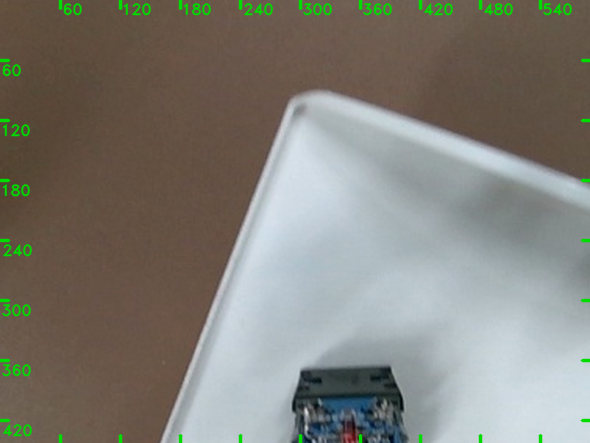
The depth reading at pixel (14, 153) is 14.4 inches.
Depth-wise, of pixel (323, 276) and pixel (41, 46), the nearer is pixel (323, 276).
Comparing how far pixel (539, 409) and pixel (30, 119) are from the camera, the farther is pixel (30, 119).
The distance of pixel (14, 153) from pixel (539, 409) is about 12.5 inches.
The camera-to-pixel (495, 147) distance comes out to 13.7 inches.
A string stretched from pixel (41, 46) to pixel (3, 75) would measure 1.1 inches.
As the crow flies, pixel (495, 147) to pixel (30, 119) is 10.7 inches.
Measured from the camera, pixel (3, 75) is 14.2 inches away.
